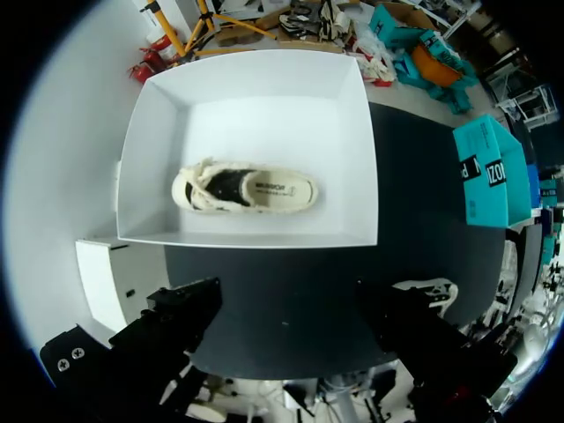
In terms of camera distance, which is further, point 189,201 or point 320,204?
point 320,204

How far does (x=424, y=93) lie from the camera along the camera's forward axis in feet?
3.595

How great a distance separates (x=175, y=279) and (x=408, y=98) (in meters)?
1.885

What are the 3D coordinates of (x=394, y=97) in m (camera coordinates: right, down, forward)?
(0.869, -0.974, 1.102)

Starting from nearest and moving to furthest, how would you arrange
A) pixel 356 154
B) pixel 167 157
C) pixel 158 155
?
pixel 356 154, pixel 158 155, pixel 167 157

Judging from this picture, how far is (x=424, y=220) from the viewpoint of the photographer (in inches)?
13.72

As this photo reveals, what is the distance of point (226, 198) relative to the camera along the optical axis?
27.1 centimetres

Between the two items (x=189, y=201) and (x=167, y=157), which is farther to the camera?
(x=167, y=157)

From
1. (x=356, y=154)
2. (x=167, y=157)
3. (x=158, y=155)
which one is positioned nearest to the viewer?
(x=356, y=154)

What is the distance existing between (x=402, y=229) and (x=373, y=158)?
223mm

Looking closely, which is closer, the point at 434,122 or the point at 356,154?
the point at 356,154

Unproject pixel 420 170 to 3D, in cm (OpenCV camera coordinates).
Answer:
(31.3, -10.9, 34.7)

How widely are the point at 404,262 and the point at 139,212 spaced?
1.805 ft

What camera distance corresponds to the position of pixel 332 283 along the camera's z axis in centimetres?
34.6

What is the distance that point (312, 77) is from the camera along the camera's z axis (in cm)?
27.0

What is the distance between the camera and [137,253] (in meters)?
0.682

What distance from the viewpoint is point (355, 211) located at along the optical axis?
27.4 cm

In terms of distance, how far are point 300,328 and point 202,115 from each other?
0.511 m

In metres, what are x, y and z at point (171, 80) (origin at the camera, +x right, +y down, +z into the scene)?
(-0.218, -0.256, 0.227)

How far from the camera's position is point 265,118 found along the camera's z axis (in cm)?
34.0

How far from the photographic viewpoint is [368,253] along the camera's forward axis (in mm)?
347

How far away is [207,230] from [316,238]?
0.209 meters

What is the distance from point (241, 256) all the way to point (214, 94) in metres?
0.342
